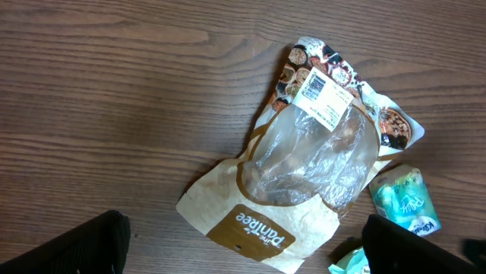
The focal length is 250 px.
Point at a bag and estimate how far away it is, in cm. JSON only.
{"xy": [267, 204], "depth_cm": 22.2}
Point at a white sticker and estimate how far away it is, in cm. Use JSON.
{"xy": [323, 98], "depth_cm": 21.6}
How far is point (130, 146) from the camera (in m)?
0.253
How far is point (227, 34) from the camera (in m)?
0.254
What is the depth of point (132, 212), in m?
0.259
